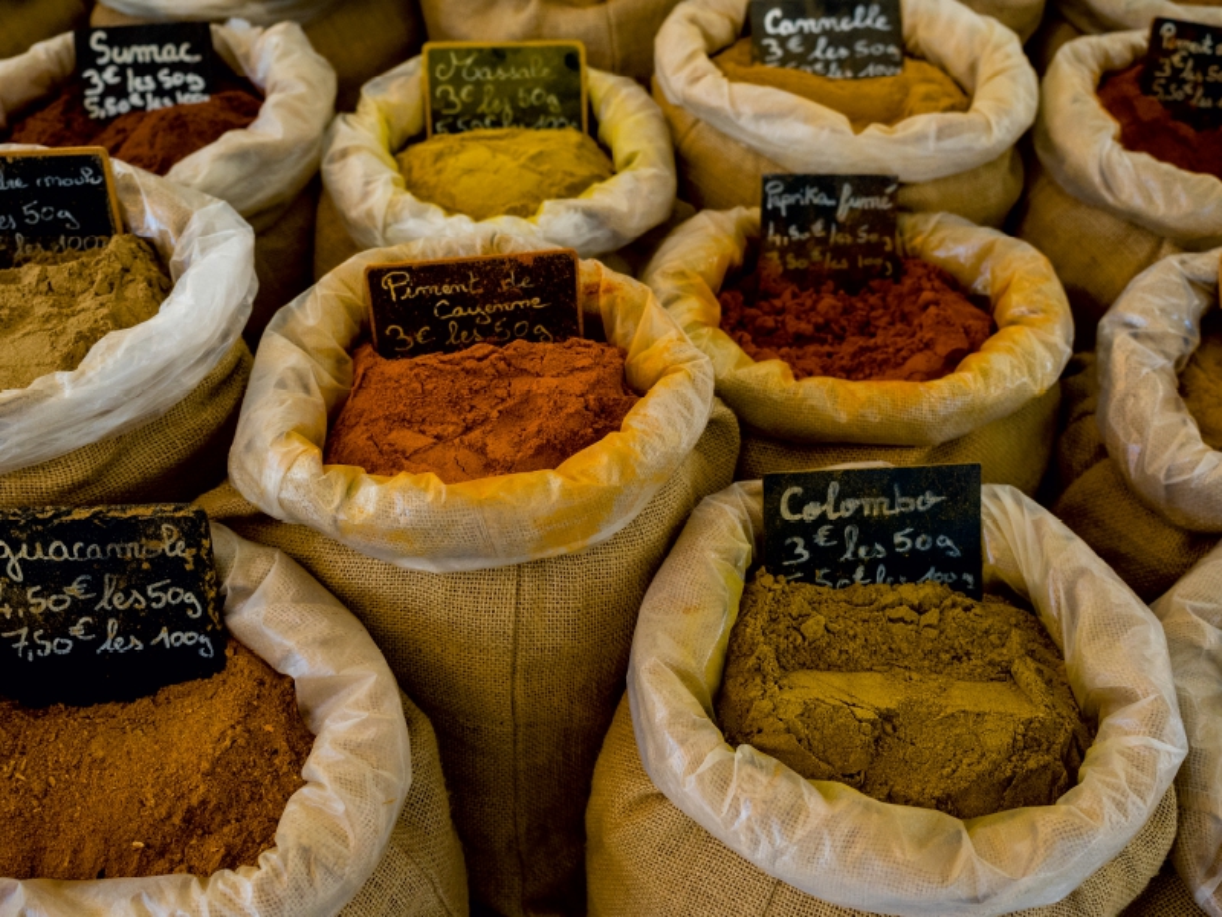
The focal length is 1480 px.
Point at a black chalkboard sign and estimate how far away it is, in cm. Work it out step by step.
Pixel: (876, 526)
Edge pixels: (764, 524), (979, 528)
Span in the image = sqrt((979 - 764)^2 + (528 - 524)^2) = 215 px
True span ≈ 14.1 cm
Distance from the camera = focal length * true span / span in the image = 1480 * 14.1 / 215 = 97.1 cm
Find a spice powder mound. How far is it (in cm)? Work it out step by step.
Pixel: (903, 694)
Edge pixels: (729, 651), (1089, 740)
Span in the image = sqrt((1089 - 729)^2 + (740 - 651)^2) = 371 px
True span ≈ 22.7 cm
Distance from the camera = focal length * true span / span in the image = 1480 * 22.7 / 371 = 90.6 cm
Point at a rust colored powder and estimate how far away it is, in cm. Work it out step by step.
Pixel: (481, 408)
Edge pixels: (332, 430), (628, 390)
Span in the image = sqrt((628 - 332)^2 + (430 - 390)^2) = 299 px
True span ≈ 19.7 cm
Distance from the camera = focal length * true span / span in the image = 1480 * 19.7 / 299 = 97.5 cm
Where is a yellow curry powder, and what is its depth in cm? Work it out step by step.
Pixel: (854, 93)
Edge pixels: (714, 60), (970, 106)
Span in the image = sqrt((970 - 714)^2 + (106 - 60)^2) = 260 px
True span ≈ 23.0 cm
Distance from the camera = focal length * true span / span in the image = 1480 * 23.0 / 260 = 130.9 cm
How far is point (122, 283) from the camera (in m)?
1.022
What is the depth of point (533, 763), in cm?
102.5
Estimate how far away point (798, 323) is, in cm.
116.8
